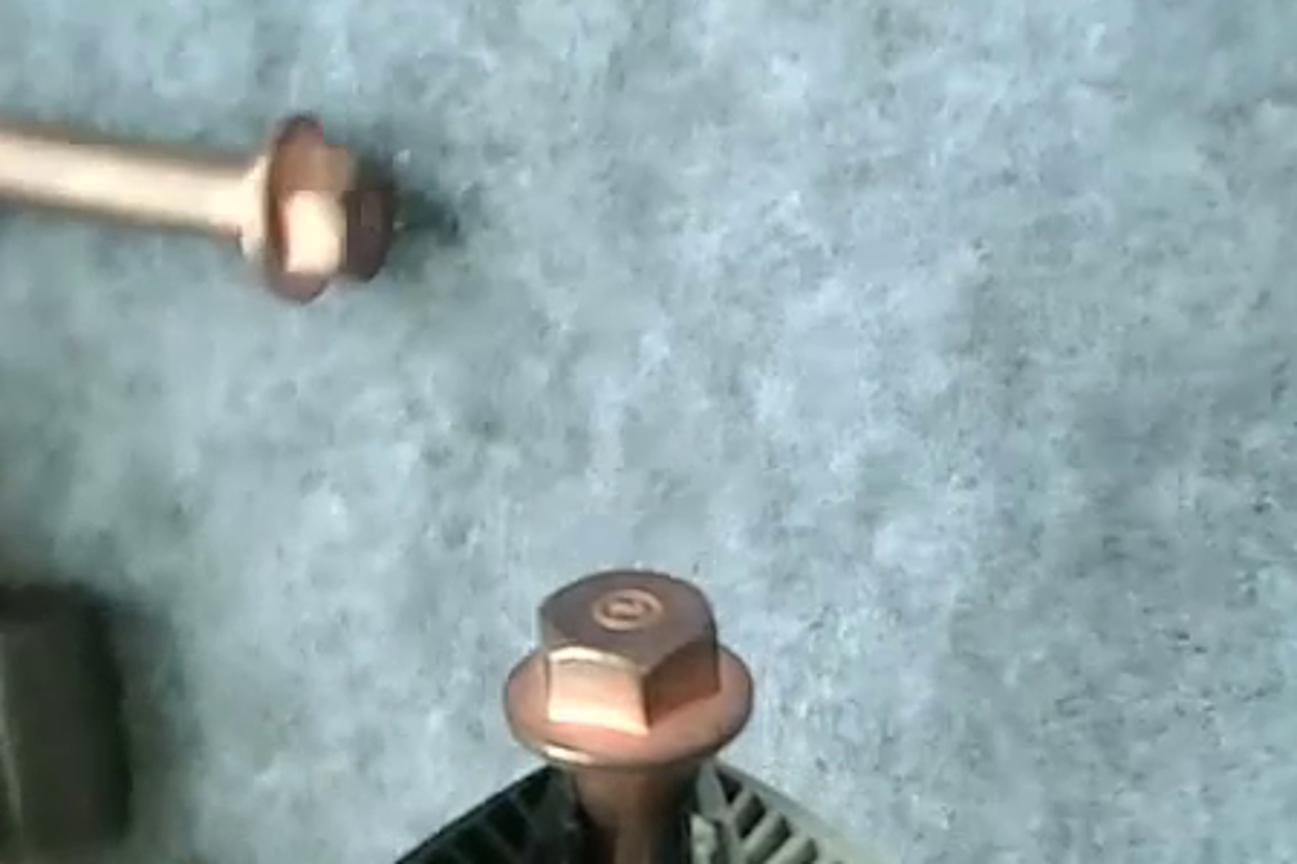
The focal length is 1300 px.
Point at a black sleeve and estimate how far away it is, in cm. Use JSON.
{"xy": [44, 715], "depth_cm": 16.3}
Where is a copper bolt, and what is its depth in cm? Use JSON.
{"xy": [628, 677], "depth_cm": 10.4}
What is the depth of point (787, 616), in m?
0.16
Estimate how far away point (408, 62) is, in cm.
14.3
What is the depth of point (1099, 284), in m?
0.14
